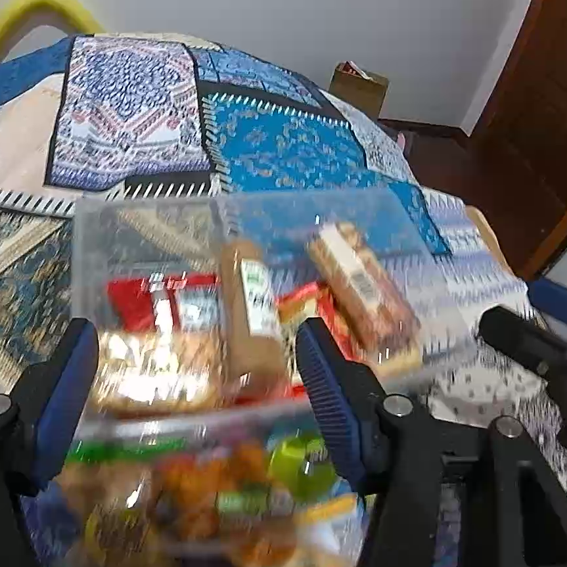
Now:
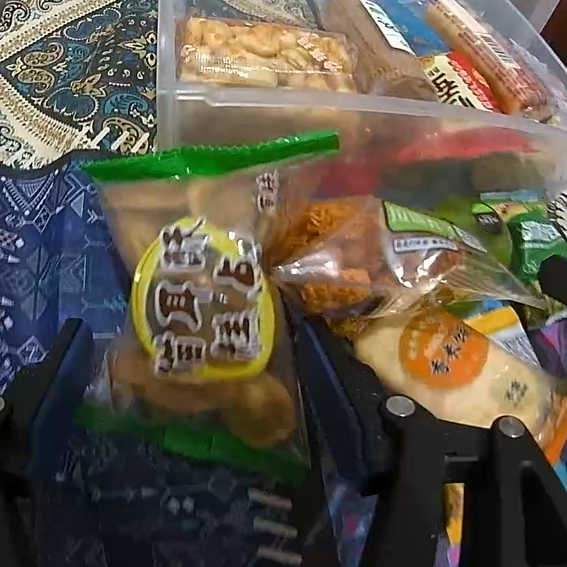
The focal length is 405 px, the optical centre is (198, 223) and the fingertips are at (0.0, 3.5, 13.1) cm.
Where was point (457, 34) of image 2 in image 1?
[330, 275]
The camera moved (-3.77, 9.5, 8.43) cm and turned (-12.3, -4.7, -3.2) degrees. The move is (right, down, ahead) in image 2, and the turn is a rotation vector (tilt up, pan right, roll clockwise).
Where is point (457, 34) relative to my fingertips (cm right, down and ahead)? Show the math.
Match in image 1: (330, 275)
Lens distortion: too large to triangulate
Depth by eye ≈ 18.3 cm
Right of the camera ≈ 15.2 cm
Down from the camera ≈ -11.1 cm
Offset = (right, down, depth) - fingertips = (15.2, -11.1, 18.3) - (0.0, 3.5, 13.1) = (15.2, -14.6, 5.2) cm
Between the fingers? no
